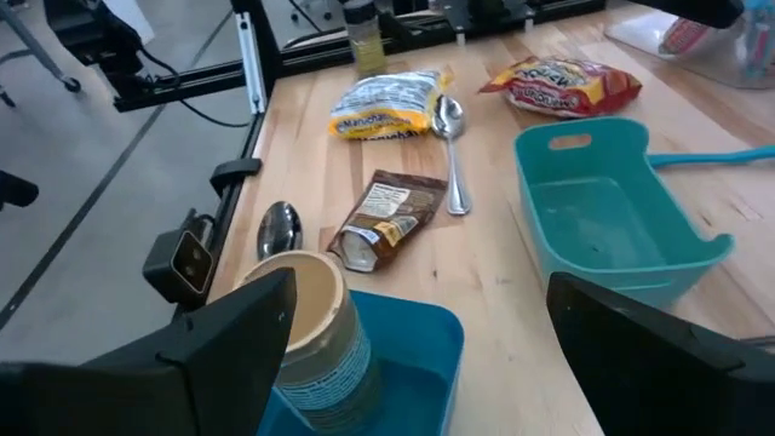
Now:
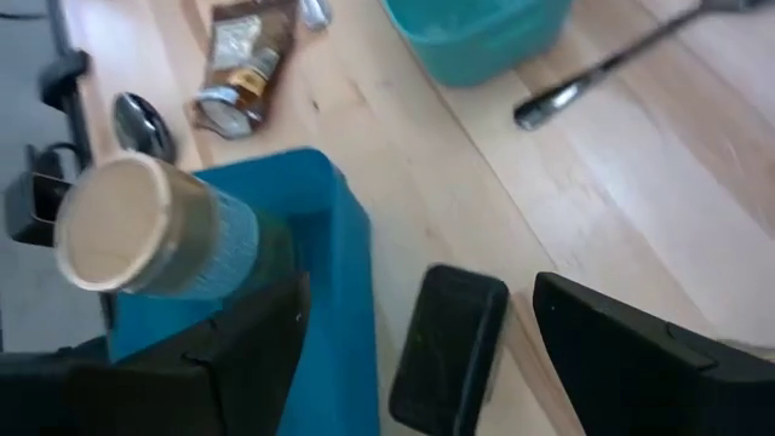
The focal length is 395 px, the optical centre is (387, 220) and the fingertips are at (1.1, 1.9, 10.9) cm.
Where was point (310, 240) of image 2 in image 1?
[391, 392]
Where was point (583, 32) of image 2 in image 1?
[697, 307]
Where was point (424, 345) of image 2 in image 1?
out of view
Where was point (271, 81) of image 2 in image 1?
[404, 240]
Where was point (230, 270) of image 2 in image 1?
[338, 386]
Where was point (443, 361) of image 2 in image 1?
out of view
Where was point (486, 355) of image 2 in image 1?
out of view
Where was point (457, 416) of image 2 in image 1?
out of view
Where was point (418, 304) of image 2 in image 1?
out of view
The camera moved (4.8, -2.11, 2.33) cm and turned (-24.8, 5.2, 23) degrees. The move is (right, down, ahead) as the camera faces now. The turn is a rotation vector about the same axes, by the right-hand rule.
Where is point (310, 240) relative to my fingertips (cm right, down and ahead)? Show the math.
In image 1: (391, 392)
Lens distortion: small
Corrected for the turn = (391, 392) rotated by (24.8, -5.2, -23) degrees = (385, 208)
Shift in x = 385 - 310 = 75 px
Pixels from centre = 385 - 387 = -2 px
Depth = (focal length · move right - pixels from centre · move ahead) / shift = (395 · 4.8 - (-2) · 2.33) / 75 = (1896 - (-4.66)) / 75 = 1900.66 / 75 = 25.3 cm
Right of the camera = (x - centre x) · depth / focal length = (310 - 387) · 25.3 / 395 = -4.9 cm
Down from the camera = (y - centre y) · depth / focal length = (240 - 220) · 25.3 / 395 = 1.3 cm
Offset = (right, down, depth) - fingertips = (-4.9, 1.3, 25.3) - (1.1, 1.9, 10.9) = (-6.0, -0.6, 14.4) cm
Between the fingers? no
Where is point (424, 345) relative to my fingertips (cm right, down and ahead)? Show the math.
In image 1: out of view, so can't triangulate
Depth ≈ 13.8 cm
Right of the camera = (x - centre x) · depth / focal length = (424 - 387) · 13.8 / 395 = 1.3 cm
Down from the camera = (y - centre y) · depth / focal length = (345 - 220) · 13.8 / 395 = 4.4 cm
Offset = (right, down, depth) - fingertips = (1.3, 4.4, 13.8) - (1.1, 1.9, 10.9) = (0.2, 2.5, 2.9) cm
Between the fingers? no
